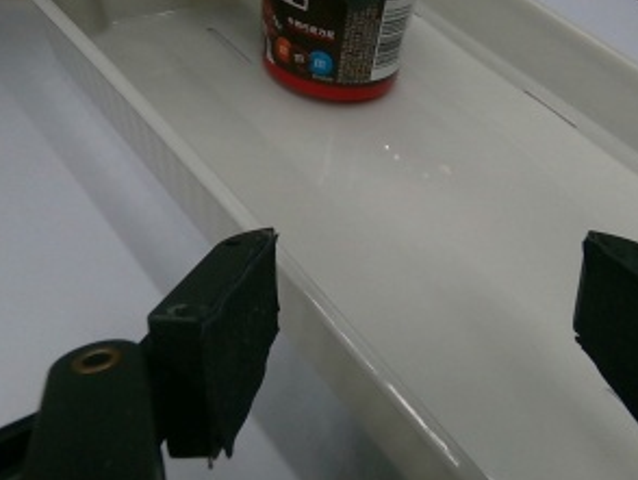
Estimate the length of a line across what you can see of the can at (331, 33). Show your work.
Physical size ≈ 5.9 cm
Opposite edges: (263, 33), (402, 33)
Apparent size = 402 − 263 = 139 px
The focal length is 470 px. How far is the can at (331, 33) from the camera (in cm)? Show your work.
Distance = focal length × physical size ÷ apparent size = 470 × 5.9 ÷ 139 = 19.9 cm
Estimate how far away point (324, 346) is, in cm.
12.0
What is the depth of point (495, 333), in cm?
15.8
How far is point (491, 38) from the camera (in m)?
0.267
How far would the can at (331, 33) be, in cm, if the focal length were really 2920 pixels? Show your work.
Distance = focal length × physical size ÷ apparent size = 2920 × 5.9 ÷ 139 = 123.9 cm
